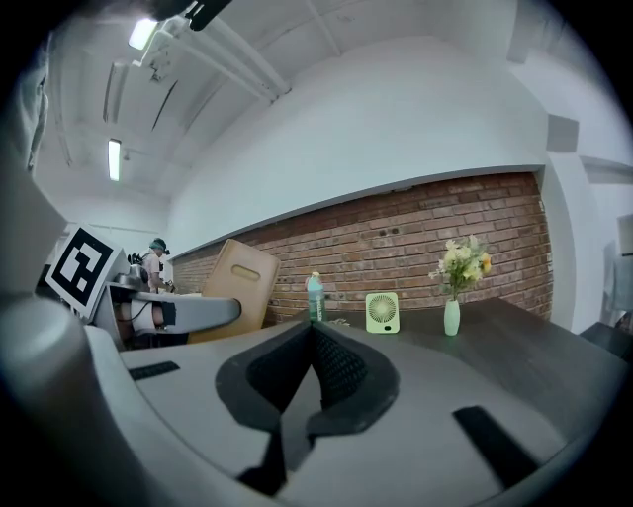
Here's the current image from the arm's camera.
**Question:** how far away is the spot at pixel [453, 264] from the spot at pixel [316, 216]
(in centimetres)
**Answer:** Estimated: 82.1 cm.

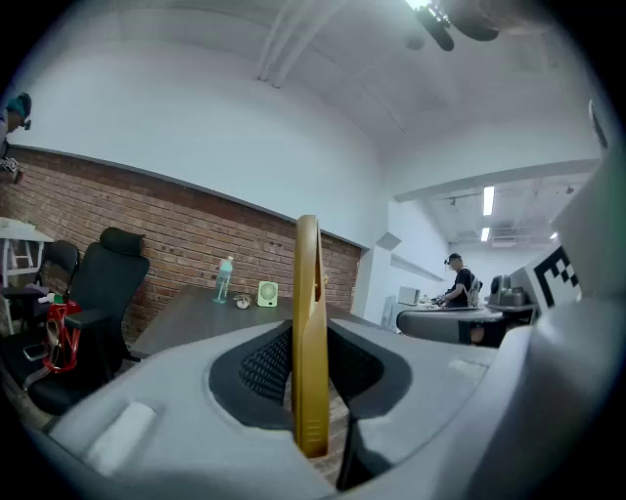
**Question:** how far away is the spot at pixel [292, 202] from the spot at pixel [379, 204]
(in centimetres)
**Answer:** Estimated: 119.3 cm.

